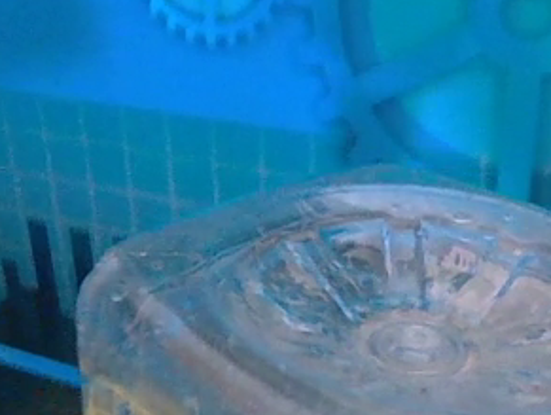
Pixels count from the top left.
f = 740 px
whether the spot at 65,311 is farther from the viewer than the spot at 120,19 Yep.
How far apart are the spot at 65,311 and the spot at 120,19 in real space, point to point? Best guess: 26cm.
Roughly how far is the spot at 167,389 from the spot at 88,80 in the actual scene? About 49cm, straight-line.
